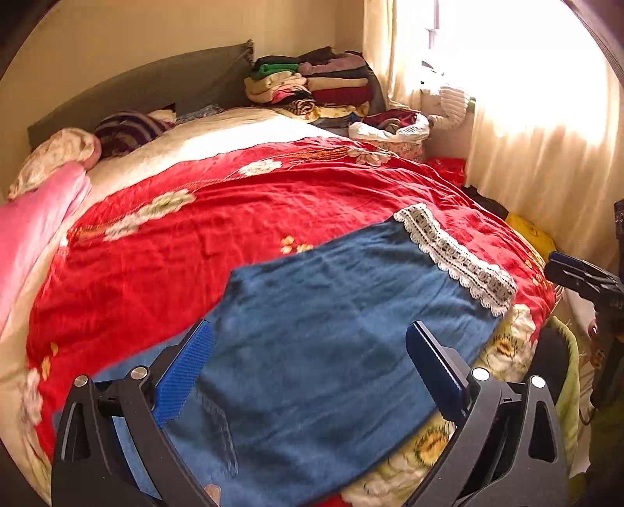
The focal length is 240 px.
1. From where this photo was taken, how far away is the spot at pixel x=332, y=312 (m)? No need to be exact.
0.22
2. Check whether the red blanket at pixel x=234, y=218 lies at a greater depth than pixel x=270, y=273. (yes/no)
Yes
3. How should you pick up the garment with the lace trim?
Pinch the fabric gently, without snagging the lace
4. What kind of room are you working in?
I'm in a bedroom, in front of a bed with a curtained window beside it.
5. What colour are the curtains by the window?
Cream
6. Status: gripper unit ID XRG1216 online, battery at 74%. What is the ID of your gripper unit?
The gripper unit ID is XRG1216.
